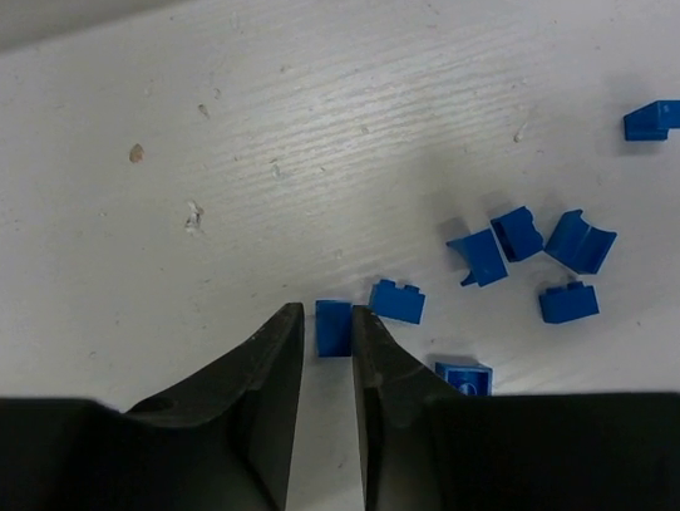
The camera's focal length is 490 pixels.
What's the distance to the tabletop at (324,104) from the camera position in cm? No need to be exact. ~16 centimeters
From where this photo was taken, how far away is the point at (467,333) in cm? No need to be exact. ~16 centimeters
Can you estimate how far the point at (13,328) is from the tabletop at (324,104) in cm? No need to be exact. ~12 centimeters
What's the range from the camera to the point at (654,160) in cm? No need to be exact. ~17 centimeters
